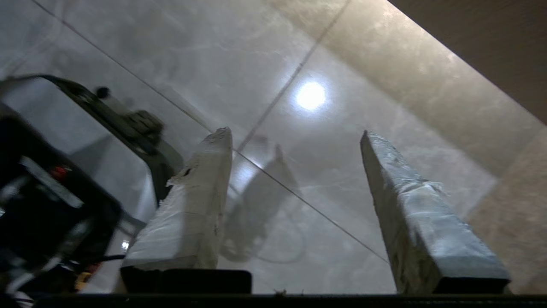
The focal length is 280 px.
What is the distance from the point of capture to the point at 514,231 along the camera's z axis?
58.4 cm

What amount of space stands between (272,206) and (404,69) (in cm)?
46.3

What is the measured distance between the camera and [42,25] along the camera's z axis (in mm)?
695

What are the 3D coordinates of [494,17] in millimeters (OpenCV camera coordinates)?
(262, -163, 327)

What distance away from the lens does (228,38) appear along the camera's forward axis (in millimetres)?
671

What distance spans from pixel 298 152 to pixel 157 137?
0.35 meters

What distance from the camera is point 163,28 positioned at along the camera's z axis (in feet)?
2.23

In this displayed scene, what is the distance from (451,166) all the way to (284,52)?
49.5 centimetres

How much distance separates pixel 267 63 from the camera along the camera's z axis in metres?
0.67

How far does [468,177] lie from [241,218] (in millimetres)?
578

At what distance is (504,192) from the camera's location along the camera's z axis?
0.66 metres

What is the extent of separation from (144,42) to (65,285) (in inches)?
22.01

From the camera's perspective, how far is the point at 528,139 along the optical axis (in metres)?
0.66

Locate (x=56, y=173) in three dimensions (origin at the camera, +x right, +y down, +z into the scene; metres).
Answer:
(-0.389, 0.034, 0.493)

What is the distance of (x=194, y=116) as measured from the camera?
698mm

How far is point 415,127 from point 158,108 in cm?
63.8

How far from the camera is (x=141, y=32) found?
0.68 meters

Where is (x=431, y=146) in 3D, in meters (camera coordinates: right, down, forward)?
(0.384, -0.019, 0.675)
